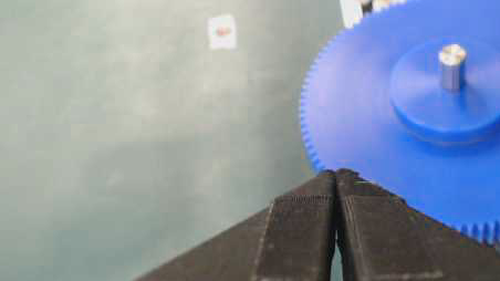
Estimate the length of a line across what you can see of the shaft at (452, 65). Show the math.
Physical size ≈ 2.0 cm
Edges: (452, 44), (452, 92)
Apparent size = 92 - 44 = 48 px
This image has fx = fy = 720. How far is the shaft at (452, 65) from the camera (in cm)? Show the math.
Distance from the camera = focal length * physical size / apparent size = 720 * 2.0 / 48 = 30.0 cm
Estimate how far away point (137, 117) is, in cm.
42.5
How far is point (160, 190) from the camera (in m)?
0.392
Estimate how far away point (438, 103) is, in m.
0.311
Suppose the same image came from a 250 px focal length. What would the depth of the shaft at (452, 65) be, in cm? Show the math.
Distance from the camera = focal length * physical size / apparent size = 250 * 2.0 / 48 = 10.4 cm
